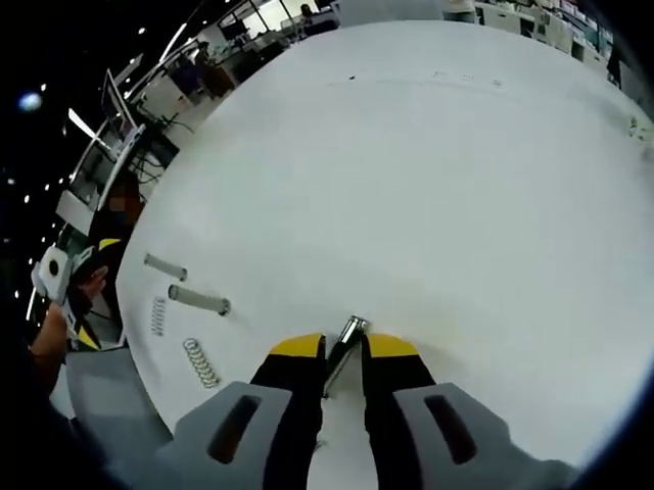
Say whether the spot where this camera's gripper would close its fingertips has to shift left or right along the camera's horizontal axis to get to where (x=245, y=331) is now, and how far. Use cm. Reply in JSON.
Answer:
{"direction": "left", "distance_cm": 7.5}

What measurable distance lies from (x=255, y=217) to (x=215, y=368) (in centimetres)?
14.6

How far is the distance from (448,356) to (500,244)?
3.00 inches

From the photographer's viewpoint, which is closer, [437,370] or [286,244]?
[437,370]

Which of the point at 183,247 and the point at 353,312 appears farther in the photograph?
the point at 183,247

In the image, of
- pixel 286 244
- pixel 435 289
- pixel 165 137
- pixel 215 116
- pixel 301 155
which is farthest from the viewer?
pixel 165 137

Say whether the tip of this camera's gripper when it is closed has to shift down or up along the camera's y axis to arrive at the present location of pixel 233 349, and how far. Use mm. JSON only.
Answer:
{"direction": "down", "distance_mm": 26}

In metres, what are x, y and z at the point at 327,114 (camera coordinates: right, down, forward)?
(-0.010, -0.155, 0.233)

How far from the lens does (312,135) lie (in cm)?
22.3

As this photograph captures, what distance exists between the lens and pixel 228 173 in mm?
260

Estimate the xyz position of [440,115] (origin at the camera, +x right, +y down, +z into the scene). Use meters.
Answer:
(0.104, -0.125, 0.170)

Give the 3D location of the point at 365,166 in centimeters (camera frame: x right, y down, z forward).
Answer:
(2.4, -6.3, 17.3)

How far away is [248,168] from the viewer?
0.242 metres

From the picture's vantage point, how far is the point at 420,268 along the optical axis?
124 mm

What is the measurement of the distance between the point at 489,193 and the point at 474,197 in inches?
0.55

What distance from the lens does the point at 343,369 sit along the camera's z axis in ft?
0.373

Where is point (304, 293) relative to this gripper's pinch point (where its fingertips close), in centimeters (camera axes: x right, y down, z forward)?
(-2.6, -2.6, 2.0)

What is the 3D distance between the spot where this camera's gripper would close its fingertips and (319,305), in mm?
27

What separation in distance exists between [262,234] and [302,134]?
5.16 inches

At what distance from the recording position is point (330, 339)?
0.411 feet

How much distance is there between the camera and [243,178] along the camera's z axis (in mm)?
237

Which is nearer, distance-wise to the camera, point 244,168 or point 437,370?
point 437,370

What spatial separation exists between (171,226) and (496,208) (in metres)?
0.411

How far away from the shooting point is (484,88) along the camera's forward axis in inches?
6.64

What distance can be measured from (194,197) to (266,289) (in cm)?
22.7

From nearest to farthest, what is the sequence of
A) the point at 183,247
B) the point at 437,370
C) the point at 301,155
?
1. the point at 437,370
2. the point at 301,155
3. the point at 183,247

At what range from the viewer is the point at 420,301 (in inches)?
4.57
